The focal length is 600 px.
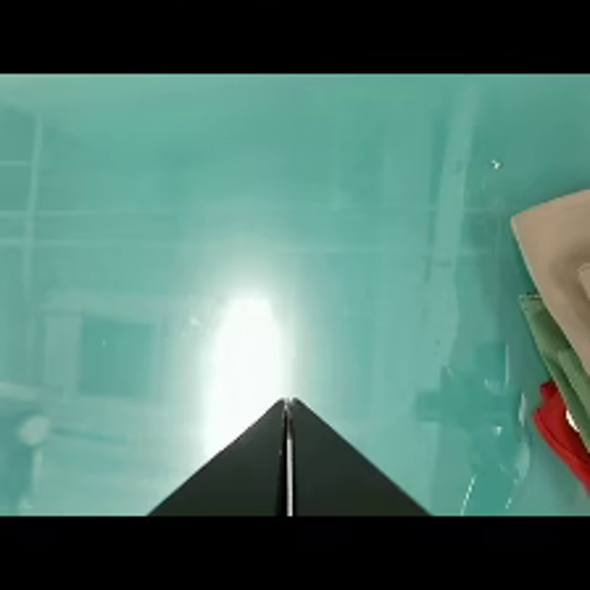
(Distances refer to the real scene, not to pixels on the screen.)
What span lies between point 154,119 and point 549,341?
0.342 metres

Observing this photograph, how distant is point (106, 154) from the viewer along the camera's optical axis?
1.662 feet

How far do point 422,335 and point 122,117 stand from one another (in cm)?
30.3

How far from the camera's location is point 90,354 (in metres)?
0.501

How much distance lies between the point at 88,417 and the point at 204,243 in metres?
0.173

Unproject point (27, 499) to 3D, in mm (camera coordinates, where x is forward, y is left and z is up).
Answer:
(506, 191, -144)

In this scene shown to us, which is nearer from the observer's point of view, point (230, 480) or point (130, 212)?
point (230, 480)

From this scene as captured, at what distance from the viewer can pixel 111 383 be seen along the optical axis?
0.494m

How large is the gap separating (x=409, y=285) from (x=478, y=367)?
73 millimetres

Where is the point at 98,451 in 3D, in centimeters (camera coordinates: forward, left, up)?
(49.4, 12.9, -10.2)

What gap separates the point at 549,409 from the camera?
385mm

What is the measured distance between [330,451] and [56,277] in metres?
0.432

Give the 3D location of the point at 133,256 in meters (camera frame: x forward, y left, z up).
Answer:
(0.494, 0.101, 0.058)

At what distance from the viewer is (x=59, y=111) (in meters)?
0.520

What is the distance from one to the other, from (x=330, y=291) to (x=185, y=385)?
0.136 meters

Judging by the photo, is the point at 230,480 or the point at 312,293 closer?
the point at 230,480

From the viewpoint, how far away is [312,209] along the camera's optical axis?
0.454 meters

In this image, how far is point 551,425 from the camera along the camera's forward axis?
38.2cm

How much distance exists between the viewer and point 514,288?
409 mm

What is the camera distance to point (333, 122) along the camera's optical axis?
0.453 meters
